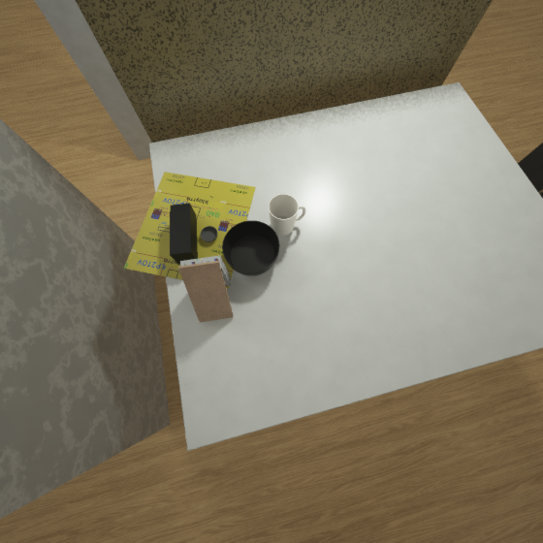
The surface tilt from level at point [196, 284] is 59 deg.
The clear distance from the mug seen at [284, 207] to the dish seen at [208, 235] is 0.165 m.
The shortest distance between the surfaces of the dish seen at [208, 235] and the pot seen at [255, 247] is 0.047 m.
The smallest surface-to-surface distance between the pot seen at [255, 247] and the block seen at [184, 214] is 0.086 m.
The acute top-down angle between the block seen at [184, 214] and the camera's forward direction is 6 deg.
